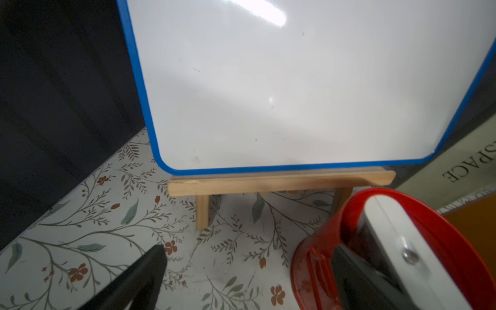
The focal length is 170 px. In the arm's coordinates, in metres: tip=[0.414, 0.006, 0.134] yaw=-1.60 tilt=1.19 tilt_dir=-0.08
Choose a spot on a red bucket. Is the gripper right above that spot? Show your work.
Red bucket: pixel (316, 292)
Spot straight below the gripper: (234, 284)
Offset right in the image ≈ 0.065 m
Offset up in the image ≈ -0.010 m
Image right, in the arm's axes = (cos(yaw), sin(yaw)) = (cos(-1.60), sin(-1.60)) = (-0.029, -1.000)
Image up, in the arm's axes = (-sin(yaw), cos(yaw)) = (1.000, -0.029)
Move = offset right * image right + offset up * image up = 0.065 * (-0.029, -1.000) + (-0.010) * (1.000, -0.029) = (-0.012, -0.065) m
Target = tip + move = (0.414, 0.006) + (-0.012, -0.065) = (0.402, -0.059) m
Length of the move = sqrt((-0.012)^2 + (-0.065)^2) = 0.066 m
Lined up (within 0.02 m)? 0.066 >= 0.02, so no
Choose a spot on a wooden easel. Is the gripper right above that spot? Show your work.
Wooden easel: pixel (341, 179)
Spot straight below the gripper: (234, 284)
Offset right in the image ≈ 0.098 m
Offset up in the image ≈ 0.072 m
Image right, in the arm's axes = (cos(yaw), sin(yaw)) = (cos(-1.60), sin(-1.60)) = (-0.029, -1.000)
Image up, in the arm's axes = (-sin(yaw), cos(yaw)) = (1.000, -0.029)
Move = offset right * image right + offset up * image up = 0.098 * (-0.029, -1.000) + 0.072 * (1.000, -0.029) = (0.069, -0.100) m
Target = tip + move = (0.414, 0.006) + (0.069, -0.100) = (0.483, -0.094) m
Length of the move = sqrt(0.069^2 + (-0.100)^2) = 0.121 m
Lined up (within 0.02 m)? 0.121 >= 0.02, so no
